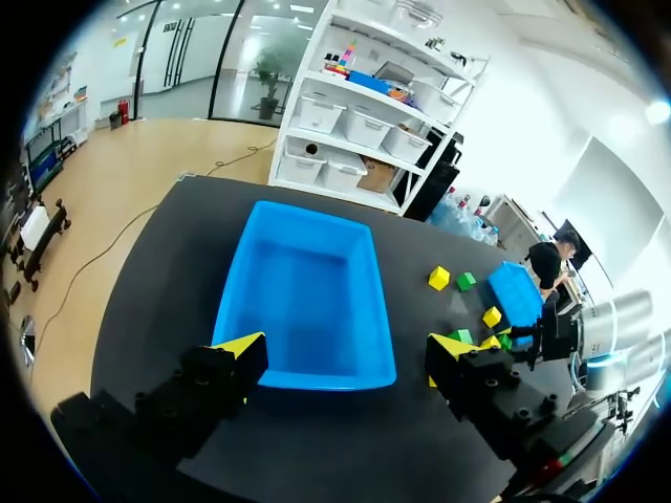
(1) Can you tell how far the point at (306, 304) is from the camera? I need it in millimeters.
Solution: 285 millimeters
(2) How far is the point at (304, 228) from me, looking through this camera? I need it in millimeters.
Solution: 317 millimeters
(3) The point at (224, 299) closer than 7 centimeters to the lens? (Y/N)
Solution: N
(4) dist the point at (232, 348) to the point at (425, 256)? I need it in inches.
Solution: 18.0 inches
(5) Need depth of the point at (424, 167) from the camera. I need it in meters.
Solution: 1.606 meters
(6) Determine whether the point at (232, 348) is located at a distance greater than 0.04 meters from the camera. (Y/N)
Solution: Y
